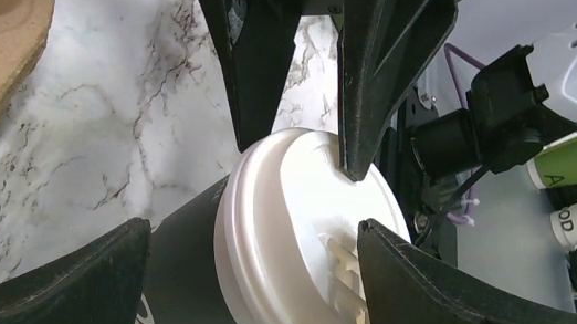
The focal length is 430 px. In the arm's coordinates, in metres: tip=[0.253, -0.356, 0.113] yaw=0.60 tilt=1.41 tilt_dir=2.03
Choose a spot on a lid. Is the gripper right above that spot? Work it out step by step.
Lid: pixel (293, 209)
Where the gripper would land: (251, 231)
Error right in the picture: about -0.003 m
Error up in the picture: about -0.001 m
Picture right, in the arm's axes = (cos(yaw), sin(yaw)) = (cos(0.60), sin(0.60)) = (0.825, 0.565)
Picture up, in the arm's axes = (-sin(yaw), cos(yaw)) = (-0.565, 0.825)
Move = error right * picture right + error up * picture up = -0.003 * (0.825, 0.565) + (-0.001) * (-0.565, 0.825) = (-0.002, -0.003) m
Target = tip + move = (0.253, -0.356) + (-0.002, -0.003) = (0.251, -0.359) m
Length of the move = sqrt((-0.002)^2 + (-0.003)^2) = 0.004 m
Lined up (within 0.02 m)? 0.004 < 0.02, so yes
